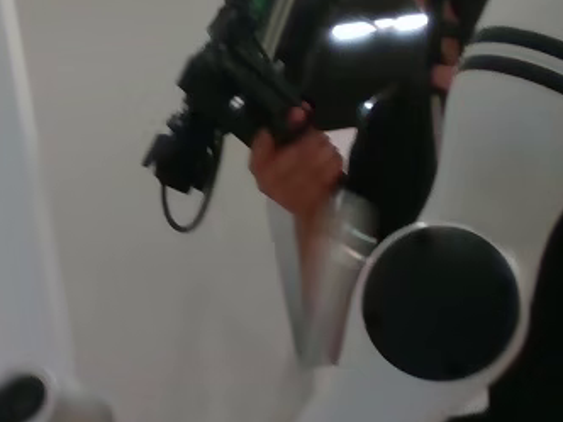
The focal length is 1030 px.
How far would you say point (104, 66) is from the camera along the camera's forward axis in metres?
1.422

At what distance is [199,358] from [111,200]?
0.241 metres

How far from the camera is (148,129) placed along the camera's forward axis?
1406 millimetres

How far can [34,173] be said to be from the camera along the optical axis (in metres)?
0.705

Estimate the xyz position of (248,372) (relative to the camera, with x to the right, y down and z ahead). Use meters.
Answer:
(-0.043, 0.211, 1.343)

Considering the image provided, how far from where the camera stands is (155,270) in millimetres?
1357

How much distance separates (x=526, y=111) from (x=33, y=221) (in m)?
0.369

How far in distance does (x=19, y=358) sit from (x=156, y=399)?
650 millimetres

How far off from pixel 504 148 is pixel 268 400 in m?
0.925

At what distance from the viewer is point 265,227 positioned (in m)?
1.375

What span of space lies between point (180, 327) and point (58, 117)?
33.2 cm

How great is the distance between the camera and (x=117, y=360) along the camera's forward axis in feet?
4.336

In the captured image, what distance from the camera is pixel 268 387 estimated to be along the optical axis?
1.343 metres

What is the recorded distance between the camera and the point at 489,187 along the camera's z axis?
469 mm

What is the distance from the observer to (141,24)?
1.444m

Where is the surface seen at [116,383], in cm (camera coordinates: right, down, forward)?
(-21.1, 22.2, 131.6)

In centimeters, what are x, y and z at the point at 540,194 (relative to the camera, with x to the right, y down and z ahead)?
(11.6, -0.8, 46.8)

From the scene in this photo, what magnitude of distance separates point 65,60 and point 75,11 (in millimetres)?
74
